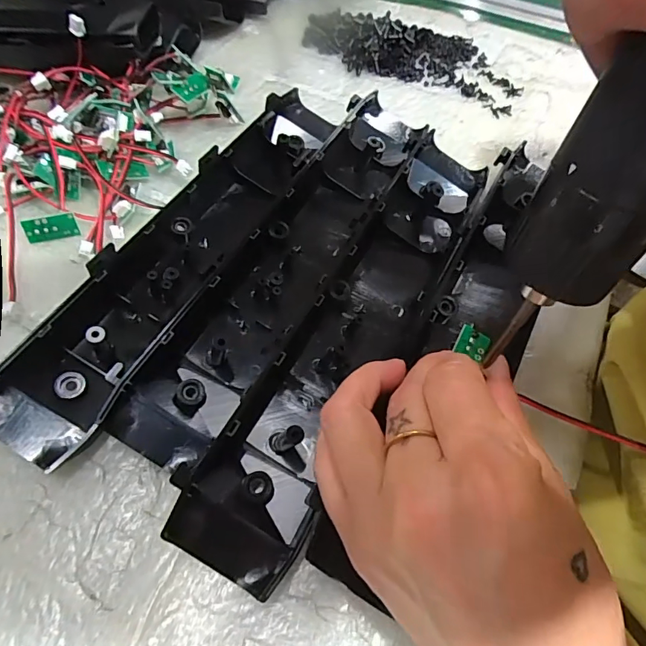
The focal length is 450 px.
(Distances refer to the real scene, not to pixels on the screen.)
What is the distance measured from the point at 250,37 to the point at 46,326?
1.057ft

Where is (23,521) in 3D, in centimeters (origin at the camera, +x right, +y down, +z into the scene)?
(-12.5, 8.3, 18.6)

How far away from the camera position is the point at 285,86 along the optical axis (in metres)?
0.361

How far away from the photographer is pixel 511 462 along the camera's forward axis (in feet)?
0.391

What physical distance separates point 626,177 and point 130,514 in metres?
0.210

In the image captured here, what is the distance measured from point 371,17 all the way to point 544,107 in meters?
0.175

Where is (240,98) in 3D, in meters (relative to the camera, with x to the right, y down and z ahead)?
(-0.064, -0.173, 0.344)

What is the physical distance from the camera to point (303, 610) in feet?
0.570

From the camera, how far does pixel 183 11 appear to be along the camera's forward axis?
1.207 ft

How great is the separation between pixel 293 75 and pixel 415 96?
0.101 metres

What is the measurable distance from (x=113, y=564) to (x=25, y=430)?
7.0cm

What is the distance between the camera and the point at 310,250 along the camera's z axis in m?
0.264

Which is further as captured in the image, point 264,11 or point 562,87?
point 264,11

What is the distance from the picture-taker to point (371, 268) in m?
0.259

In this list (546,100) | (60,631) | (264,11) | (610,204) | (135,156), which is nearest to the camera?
(610,204)

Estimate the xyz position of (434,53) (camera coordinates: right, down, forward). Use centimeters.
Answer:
(9.6, -23.1, 38.2)

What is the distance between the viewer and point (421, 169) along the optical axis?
293 millimetres

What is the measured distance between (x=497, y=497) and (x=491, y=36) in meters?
0.434

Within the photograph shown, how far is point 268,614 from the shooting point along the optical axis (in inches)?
6.80

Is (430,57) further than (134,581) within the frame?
Yes

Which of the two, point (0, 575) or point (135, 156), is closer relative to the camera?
point (0, 575)

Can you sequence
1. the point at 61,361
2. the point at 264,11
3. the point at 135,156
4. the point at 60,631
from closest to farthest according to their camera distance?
the point at 60,631, the point at 61,361, the point at 135,156, the point at 264,11

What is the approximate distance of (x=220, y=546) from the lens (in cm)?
17.6
